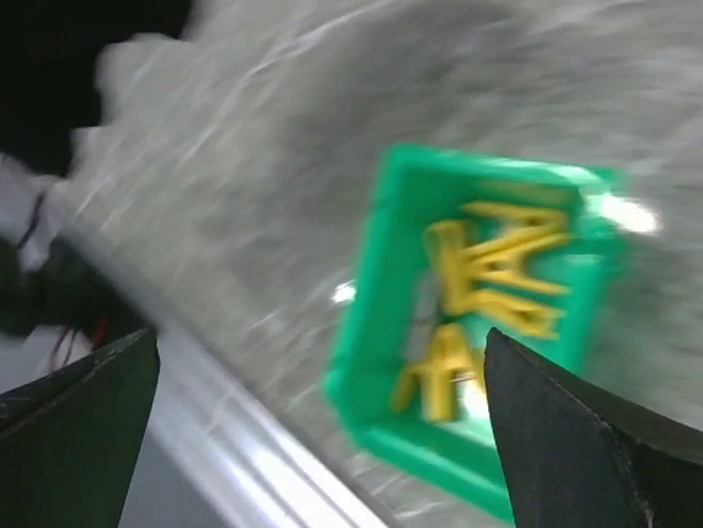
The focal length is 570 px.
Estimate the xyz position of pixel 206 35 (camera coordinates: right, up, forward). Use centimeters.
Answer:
(-13.6, 21.5, 53.6)

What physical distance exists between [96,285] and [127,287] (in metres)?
0.031

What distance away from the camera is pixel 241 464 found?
1.442 feet

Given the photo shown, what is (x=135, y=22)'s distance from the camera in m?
0.305

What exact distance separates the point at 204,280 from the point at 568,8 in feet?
1.122

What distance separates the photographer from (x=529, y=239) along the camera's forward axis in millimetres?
326

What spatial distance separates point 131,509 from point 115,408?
452 mm

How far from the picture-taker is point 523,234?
32.7 cm

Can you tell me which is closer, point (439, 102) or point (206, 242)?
point (439, 102)

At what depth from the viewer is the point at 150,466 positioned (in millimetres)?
495

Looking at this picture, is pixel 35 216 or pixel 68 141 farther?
pixel 35 216

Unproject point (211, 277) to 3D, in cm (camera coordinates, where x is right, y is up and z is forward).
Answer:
(-12.1, -1.1, 48.9)

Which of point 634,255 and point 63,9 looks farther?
point 634,255

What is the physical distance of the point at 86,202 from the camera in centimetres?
61.2

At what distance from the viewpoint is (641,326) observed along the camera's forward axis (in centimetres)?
30.5

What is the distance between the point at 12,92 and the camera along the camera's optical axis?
291mm

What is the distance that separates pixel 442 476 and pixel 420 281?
11.1cm

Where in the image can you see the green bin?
[485, 328]
